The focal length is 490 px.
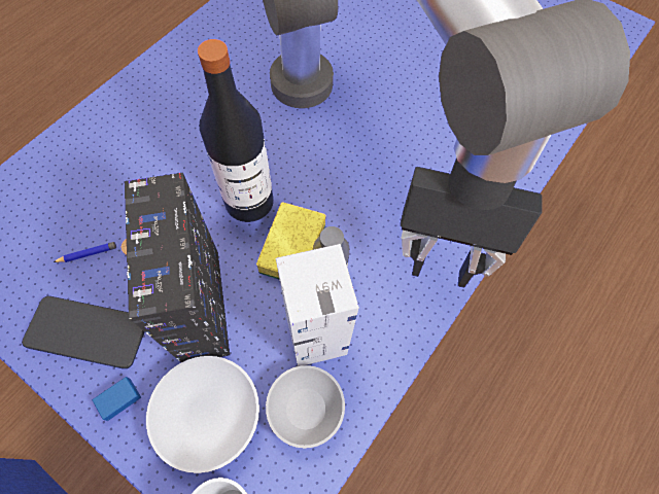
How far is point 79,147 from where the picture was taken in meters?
0.806

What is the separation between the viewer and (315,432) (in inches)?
24.50

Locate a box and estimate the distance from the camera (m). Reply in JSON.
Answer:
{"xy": [173, 269], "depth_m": 0.491}

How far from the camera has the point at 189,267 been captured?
0.493 meters

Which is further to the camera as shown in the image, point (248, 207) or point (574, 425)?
point (574, 425)

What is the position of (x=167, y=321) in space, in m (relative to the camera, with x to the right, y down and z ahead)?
(-0.164, 0.075, 0.499)

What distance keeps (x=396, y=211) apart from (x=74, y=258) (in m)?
0.483

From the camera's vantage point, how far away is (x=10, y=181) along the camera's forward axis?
776mm

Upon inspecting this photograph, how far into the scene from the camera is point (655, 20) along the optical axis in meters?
2.306

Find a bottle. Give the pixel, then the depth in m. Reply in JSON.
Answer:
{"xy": [234, 139], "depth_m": 0.580}

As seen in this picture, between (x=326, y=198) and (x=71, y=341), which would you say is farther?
(x=326, y=198)

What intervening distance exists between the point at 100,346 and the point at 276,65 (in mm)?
526

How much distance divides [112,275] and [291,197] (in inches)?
11.32

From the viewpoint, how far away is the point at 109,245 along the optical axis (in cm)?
72.3

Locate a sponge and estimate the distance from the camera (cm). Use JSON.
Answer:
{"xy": [289, 236], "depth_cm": 71.2}

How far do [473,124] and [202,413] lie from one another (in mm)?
494

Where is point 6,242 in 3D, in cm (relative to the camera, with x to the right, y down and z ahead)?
(-47.8, -0.7, 73.3)

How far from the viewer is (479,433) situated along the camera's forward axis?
4.989 feet

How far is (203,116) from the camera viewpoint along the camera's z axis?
0.580 m

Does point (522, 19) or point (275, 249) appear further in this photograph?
point (275, 249)
